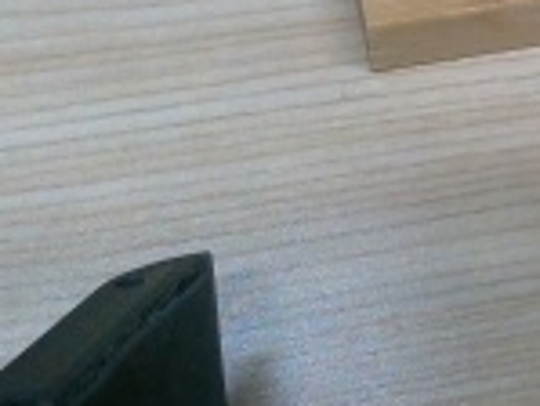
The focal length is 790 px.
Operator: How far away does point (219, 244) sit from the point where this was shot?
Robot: 116 millimetres
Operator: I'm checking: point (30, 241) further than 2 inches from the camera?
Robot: Yep
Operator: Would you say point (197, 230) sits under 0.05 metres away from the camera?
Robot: Nope
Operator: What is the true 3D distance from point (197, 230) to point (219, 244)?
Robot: 4 millimetres
